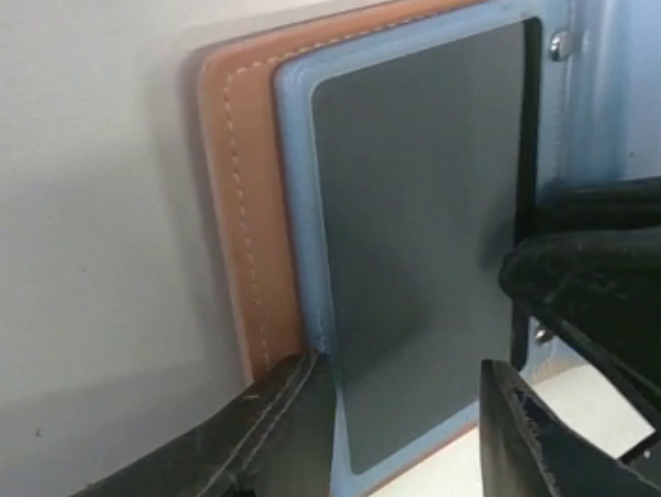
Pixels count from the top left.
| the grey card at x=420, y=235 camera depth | 6in |
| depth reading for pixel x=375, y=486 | 7in |
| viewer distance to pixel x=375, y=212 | 6in |
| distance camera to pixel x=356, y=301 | 6in |
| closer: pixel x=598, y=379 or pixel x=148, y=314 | pixel x=148, y=314 |
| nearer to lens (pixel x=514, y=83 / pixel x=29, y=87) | pixel x=29, y=87 |
